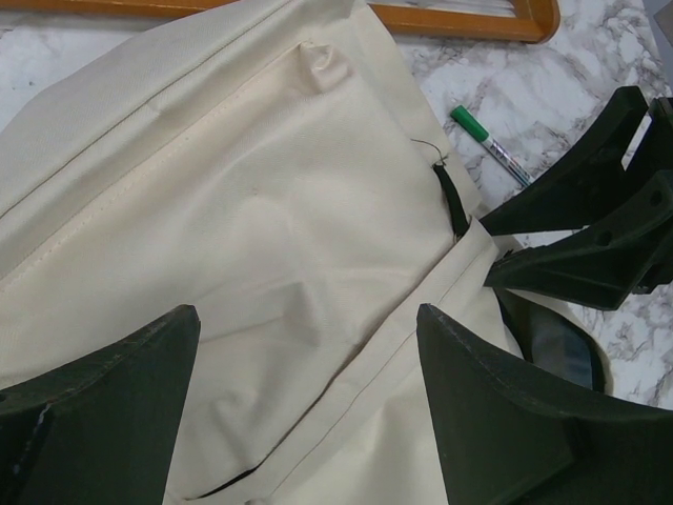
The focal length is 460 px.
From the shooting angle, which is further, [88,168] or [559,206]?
[559,206]

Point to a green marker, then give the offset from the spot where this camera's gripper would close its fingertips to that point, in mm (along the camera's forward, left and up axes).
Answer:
[493, 147], offset (282, -158, 119)

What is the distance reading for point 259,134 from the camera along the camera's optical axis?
235 millimetres

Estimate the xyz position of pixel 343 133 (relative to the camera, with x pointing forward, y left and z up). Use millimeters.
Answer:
(255, -4, 67)

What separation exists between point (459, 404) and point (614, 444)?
0.182ft

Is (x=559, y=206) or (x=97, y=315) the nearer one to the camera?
(x=97, y=315)

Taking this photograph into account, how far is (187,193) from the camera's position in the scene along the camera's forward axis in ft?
0.72

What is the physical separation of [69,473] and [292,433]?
0.568 ft

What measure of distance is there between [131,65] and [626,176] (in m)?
0.28

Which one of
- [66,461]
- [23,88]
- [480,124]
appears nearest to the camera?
[66,461]

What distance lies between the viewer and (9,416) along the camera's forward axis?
0.196 feet

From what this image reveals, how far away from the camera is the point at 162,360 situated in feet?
0.37

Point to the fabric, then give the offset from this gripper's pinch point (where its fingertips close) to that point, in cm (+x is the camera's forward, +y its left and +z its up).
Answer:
[307,326], offset (9.2, 0.5, -1.9)

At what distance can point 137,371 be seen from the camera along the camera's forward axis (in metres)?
0.10

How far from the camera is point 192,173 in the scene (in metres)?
0.22

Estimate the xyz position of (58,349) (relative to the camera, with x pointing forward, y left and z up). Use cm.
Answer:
(20.3, 12.7, -4.4)

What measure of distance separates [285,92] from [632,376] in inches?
19.15

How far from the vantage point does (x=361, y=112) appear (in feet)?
0.85

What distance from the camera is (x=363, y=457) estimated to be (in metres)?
0.28
